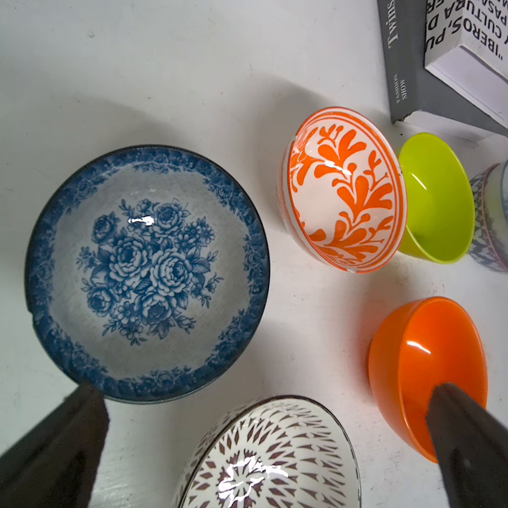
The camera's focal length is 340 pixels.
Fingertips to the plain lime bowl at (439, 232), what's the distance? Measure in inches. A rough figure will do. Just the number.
12
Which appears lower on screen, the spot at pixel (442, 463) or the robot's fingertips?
the spot at pixel (442, 463)
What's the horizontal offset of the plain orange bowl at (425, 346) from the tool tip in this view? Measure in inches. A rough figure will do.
right: 6
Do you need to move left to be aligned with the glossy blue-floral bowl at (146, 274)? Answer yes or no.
yes
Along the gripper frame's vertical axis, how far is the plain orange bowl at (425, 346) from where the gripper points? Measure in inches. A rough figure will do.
down: 6
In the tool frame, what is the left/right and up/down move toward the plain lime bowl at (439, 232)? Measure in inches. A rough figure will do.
right: 7, down: 3
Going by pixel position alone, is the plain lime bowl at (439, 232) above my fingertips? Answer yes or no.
yes
